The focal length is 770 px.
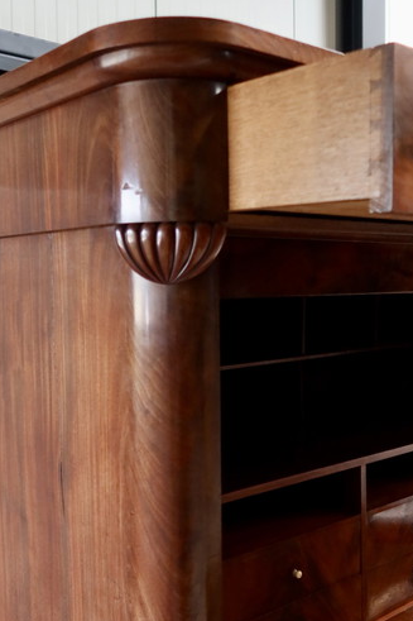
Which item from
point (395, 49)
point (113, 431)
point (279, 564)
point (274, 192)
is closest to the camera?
point (395, 49)

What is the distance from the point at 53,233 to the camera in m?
0.90

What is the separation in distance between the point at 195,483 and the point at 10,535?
0.36 m

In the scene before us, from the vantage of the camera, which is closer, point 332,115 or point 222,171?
point 332,115

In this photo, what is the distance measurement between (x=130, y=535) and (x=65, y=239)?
0.33 metres

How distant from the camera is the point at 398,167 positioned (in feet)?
1.97

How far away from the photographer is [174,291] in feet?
2.54

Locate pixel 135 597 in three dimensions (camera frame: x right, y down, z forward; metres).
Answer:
(-0.07, 0.30, 0.81)

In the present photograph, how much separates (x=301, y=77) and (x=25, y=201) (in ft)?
1.37

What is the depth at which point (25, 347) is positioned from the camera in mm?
969

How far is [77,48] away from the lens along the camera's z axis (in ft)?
2.49

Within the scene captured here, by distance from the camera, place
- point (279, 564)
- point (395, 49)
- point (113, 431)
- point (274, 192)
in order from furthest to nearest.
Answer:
1. point (279, 564)
2. point (113, 431)
3. point (274, 192)
4. point (395, 49)

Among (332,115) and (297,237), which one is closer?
(332,115)

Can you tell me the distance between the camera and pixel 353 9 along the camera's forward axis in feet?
10.2

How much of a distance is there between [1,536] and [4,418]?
0.16 metres

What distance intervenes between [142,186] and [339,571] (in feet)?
2.05

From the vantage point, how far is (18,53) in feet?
7.01

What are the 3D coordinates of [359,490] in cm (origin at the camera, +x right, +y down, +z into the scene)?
(22, 25, 109)

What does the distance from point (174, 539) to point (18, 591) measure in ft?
1.11

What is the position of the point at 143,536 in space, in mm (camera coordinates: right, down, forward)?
(-65, 233, 794)

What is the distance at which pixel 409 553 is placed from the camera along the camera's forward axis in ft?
3.94

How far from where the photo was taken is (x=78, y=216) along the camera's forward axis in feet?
2.75

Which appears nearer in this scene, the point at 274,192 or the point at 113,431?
the point at 274,192
